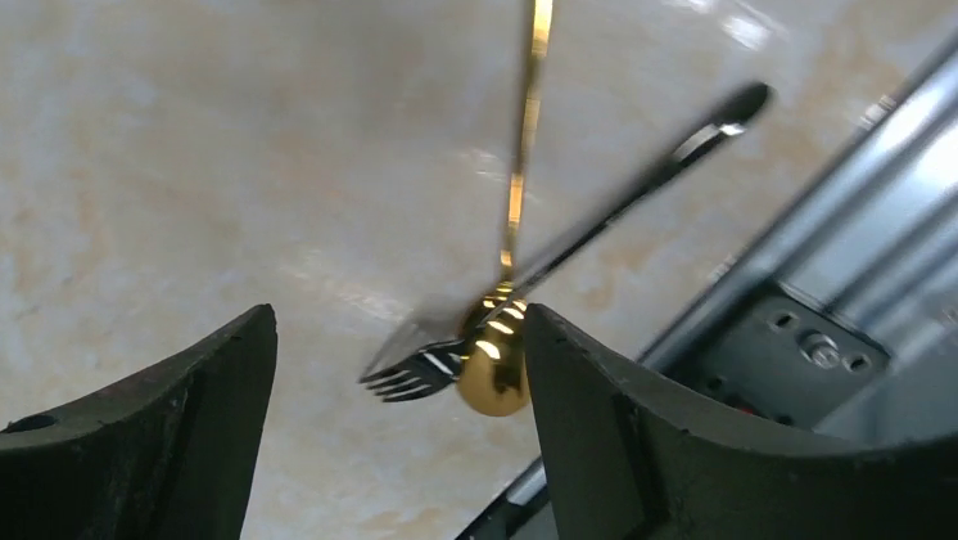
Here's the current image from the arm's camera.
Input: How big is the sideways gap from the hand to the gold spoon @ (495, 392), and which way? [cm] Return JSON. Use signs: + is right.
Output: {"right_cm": 4.0}
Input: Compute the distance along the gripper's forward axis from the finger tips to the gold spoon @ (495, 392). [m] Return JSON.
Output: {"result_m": 0.025}
